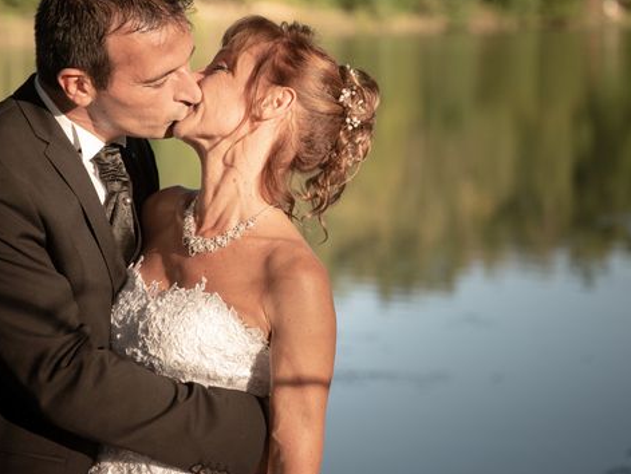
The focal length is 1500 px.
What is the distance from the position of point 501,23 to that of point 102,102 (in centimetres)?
5761

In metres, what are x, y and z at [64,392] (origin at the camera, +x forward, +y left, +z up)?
(2.29, 0.38, -0.24)

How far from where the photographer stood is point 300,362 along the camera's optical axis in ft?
8.00

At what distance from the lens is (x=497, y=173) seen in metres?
21.2

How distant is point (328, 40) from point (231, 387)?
39.0 meters

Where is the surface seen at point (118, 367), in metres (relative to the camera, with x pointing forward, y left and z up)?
(2.33, 0.30, -0.20)

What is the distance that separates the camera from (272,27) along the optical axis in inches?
103

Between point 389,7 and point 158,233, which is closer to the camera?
point 158,233

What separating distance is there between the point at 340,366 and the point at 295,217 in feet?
23.6

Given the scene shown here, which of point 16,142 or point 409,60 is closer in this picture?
point 16,142

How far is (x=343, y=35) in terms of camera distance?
4677cm

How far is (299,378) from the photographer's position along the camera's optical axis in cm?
245

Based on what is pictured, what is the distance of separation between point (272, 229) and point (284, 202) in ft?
0.33

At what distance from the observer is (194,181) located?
18.4 metres

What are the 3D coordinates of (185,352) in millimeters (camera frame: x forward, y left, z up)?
(2594, 224, -200)

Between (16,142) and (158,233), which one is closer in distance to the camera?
(16,142)

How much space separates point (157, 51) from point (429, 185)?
1731 centimetres

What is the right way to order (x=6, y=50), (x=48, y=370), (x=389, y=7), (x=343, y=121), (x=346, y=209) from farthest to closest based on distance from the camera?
(x=389, y=7) → (x=6, y=50) → (x=346, y=209) → (x=343, y=121) → (x=48, y=370)

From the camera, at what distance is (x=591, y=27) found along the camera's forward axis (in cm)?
6151

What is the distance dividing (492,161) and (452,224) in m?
5.46

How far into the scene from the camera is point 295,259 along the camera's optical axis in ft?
8.21

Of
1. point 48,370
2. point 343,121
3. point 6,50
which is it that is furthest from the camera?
point 6,50

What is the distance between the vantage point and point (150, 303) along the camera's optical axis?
2.62 m
